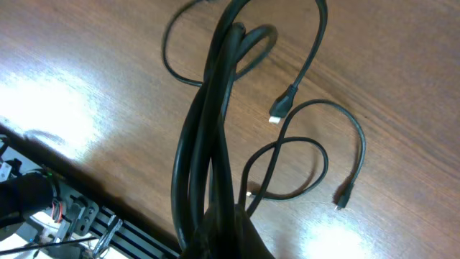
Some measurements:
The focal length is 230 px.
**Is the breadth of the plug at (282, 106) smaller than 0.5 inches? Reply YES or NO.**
NO

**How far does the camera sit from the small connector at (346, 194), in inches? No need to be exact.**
Roughly 14 inches from the viewpoint.

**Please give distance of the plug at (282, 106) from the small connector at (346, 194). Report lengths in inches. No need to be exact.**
roughly 6 inches

